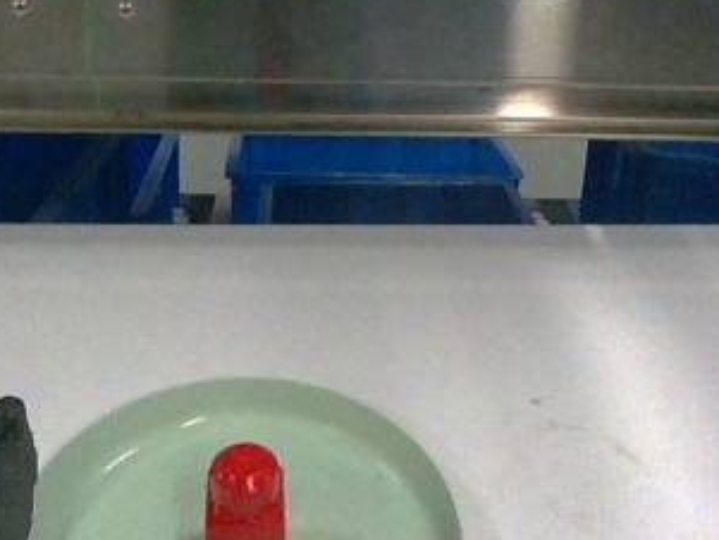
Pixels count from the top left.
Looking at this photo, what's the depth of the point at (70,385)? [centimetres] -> 48.7 cm
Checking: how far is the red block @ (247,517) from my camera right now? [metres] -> 0.366 m
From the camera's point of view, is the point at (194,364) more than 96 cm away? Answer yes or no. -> no
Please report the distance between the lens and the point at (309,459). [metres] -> 0.448 m
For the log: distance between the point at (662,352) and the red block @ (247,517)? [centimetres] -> 27.6 cm
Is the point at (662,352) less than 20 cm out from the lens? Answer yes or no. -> no
